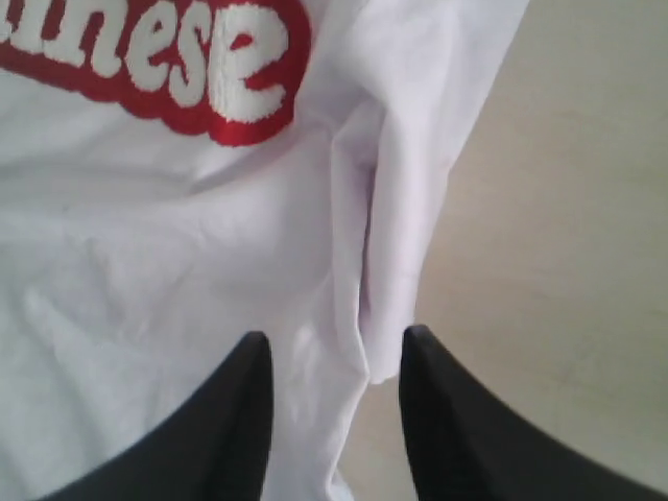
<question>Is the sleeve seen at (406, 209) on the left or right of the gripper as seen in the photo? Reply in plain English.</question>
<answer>My answer: right.</answer>
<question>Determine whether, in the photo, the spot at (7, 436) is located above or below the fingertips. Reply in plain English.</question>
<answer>In the photo, the spot at (7, 436) is below the fingertips.</answer>
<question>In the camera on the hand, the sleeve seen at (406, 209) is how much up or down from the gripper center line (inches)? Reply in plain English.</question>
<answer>The sleeve seen at (406, 209) is 0.3 inches up.</answer>
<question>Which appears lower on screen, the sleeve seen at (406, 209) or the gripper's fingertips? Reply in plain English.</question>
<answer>In the photo, the gripper's fingertips appear lower than the sleeve seen at (406, 209).</answer>
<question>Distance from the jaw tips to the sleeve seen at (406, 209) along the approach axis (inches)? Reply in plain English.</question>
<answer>Still 4.0 inches.</answer>
